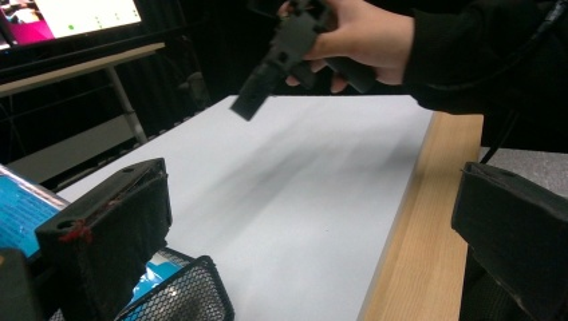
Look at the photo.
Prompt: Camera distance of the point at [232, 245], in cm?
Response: Approximately 29.4 cm.

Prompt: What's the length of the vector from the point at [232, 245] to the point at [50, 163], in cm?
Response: Approximately 165.3 cm.

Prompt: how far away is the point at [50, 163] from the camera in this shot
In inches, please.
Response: Approximately 58.3 in.

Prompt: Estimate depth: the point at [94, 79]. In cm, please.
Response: Approximately 161.7 cm.

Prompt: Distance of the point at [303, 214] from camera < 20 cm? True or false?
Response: False.

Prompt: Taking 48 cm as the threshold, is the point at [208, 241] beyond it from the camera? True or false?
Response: False.

